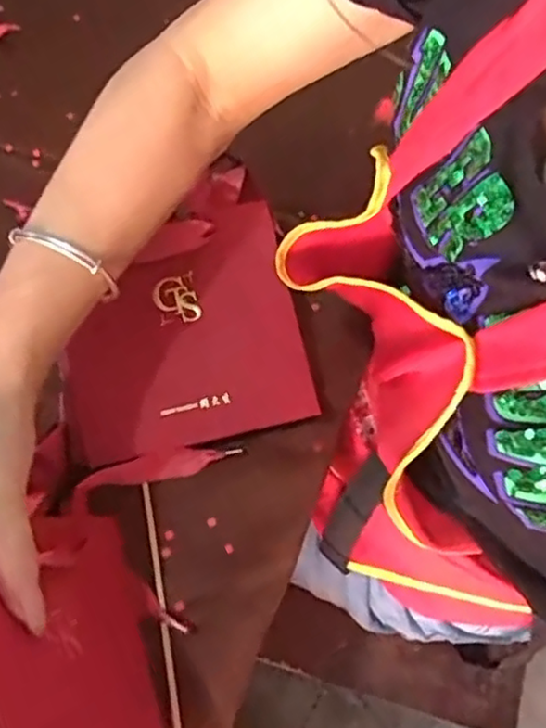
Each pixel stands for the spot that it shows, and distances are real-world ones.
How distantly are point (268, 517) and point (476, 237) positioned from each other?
224 mm

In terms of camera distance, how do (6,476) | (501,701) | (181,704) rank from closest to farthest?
(6,476)
(181,704)
(501,701)

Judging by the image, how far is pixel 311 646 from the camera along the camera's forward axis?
60.2 centimetres

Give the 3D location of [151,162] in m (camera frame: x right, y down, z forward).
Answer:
(-0.060, -0.100, 0.322)

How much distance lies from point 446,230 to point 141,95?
167 mm

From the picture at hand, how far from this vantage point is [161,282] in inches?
16.01

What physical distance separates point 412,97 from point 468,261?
8.2 centimetres

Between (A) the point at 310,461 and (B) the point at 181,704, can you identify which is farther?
(A) the point at 310,461

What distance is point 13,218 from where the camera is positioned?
0.465 metres

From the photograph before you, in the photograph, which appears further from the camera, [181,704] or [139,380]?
[139,380]

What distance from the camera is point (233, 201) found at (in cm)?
42.3

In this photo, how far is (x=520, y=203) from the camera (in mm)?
225

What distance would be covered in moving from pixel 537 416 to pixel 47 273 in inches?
8.58

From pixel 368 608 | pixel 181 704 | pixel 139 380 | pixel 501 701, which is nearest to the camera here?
pixel 181 704

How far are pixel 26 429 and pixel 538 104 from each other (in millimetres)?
242

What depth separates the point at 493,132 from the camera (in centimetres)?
22.8

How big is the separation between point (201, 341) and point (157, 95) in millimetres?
148

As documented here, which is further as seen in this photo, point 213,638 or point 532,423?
point 213,638

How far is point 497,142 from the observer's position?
0.227 metres

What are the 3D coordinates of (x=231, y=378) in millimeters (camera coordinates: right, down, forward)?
(-26, 9, 401)

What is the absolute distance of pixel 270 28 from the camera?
311mm

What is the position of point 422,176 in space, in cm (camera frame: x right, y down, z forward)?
(6.0, -7.5, 26.5)

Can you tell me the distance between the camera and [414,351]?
31.1 centimetres
